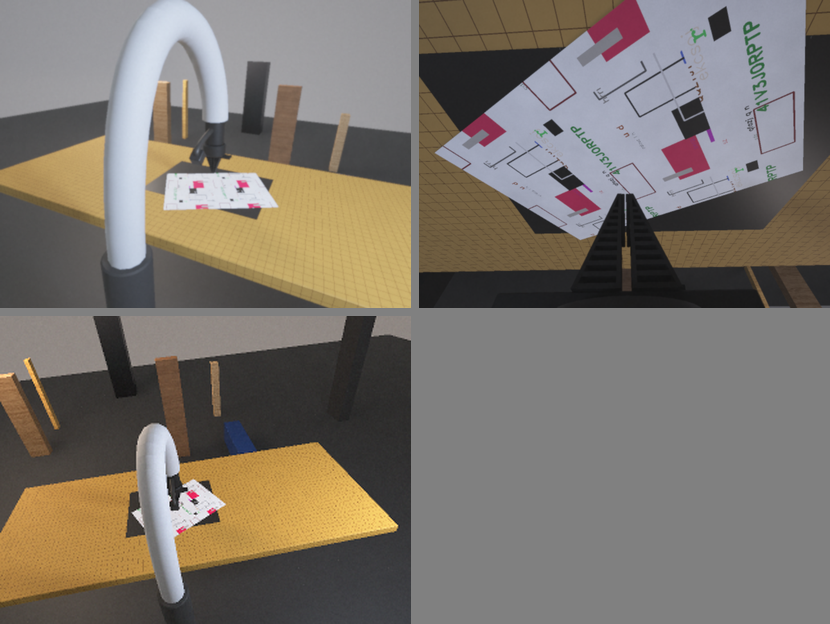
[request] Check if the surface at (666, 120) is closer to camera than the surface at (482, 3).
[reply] No.
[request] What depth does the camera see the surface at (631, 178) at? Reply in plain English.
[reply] Approximately 8 inches.
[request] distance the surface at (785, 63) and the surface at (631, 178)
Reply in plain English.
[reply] 6 inches
